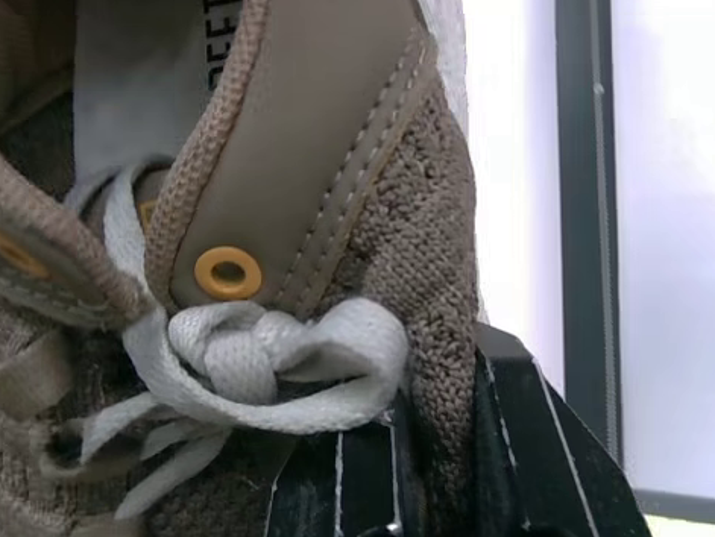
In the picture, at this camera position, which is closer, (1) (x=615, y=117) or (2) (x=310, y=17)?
(2) (x=310, y=17)

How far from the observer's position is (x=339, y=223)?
74 millimetres

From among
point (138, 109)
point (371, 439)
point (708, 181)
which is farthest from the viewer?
point (708, 181)

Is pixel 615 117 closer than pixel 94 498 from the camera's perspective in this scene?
No

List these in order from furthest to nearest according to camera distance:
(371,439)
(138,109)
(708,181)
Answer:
1. (708,181)
2. (138,109)
3. (371,439)

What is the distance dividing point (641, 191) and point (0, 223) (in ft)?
2.302

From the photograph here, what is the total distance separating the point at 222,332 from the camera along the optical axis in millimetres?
73

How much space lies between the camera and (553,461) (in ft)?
0.210

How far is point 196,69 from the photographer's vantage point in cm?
9.3

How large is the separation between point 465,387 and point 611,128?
0.670 meters

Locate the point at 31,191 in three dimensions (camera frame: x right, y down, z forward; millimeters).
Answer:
(-36, -8, 67)

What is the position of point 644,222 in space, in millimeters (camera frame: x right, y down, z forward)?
(320, -51, 663)

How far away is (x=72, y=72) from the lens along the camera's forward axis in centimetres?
9.5

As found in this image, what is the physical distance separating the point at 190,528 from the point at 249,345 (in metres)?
0.031

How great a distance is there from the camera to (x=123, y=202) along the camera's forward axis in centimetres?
7.7

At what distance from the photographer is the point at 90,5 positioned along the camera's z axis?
0.312ft

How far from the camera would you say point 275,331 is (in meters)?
0.073

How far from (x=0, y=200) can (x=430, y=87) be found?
51 millimetres

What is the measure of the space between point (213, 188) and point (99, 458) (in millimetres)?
39

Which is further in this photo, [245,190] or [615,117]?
[615,117]

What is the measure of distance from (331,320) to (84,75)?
2.24 inches

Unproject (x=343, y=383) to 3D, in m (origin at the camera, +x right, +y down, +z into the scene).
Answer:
(-0.002, 0.014, 0.071)

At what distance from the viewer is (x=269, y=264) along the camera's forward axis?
7.5cm
